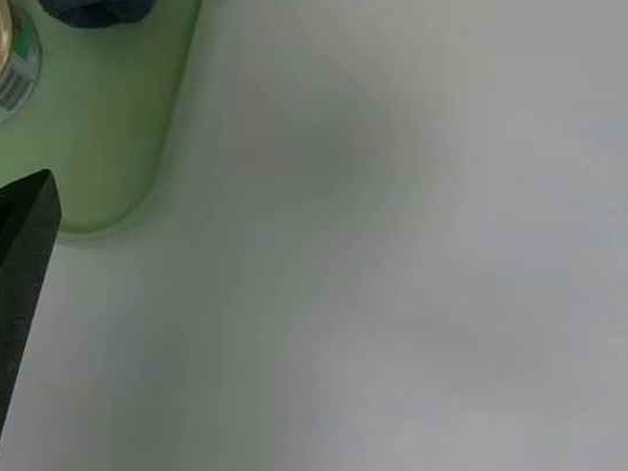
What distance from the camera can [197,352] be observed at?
0.300m

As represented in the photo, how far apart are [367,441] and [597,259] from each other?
115 mm

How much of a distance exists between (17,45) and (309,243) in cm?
13.6

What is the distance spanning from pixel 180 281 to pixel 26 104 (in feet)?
0.322

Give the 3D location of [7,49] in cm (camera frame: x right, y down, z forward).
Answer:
(-11.4, -6.9, 27.3)

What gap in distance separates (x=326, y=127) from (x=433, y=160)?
0.147 ft

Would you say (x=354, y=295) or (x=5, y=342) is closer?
(x=5, y=342)

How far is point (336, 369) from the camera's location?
0.299 m

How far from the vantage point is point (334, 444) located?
11.67 inches

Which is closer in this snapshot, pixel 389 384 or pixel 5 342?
pixel 5 342

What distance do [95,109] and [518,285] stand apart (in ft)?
0.606

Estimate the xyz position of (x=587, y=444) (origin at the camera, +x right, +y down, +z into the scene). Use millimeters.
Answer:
(105, 81, 295)

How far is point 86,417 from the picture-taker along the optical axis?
0.980 feet

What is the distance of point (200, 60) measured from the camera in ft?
1.012

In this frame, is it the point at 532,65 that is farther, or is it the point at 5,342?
the point at 532,65

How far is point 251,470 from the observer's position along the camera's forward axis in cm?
29.6

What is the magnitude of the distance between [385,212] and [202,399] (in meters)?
0.104

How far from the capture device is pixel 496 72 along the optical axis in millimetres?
307

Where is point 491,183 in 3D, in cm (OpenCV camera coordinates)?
(7.0, -2.1, 30.3)

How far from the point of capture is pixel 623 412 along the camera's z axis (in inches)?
11.64

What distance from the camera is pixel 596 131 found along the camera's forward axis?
0.304 m
